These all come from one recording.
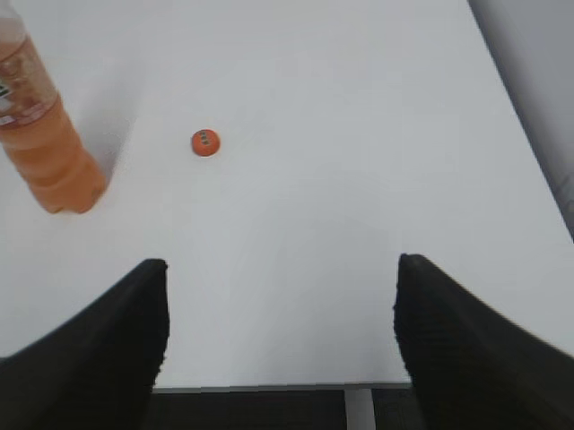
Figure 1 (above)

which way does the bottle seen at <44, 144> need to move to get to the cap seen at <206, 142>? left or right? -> right
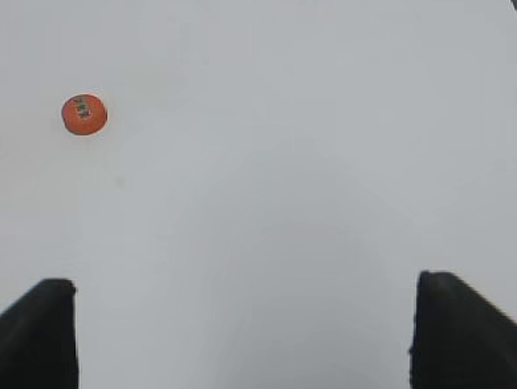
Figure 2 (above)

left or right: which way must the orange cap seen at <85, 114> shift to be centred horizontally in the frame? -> right
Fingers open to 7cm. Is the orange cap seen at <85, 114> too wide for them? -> No.
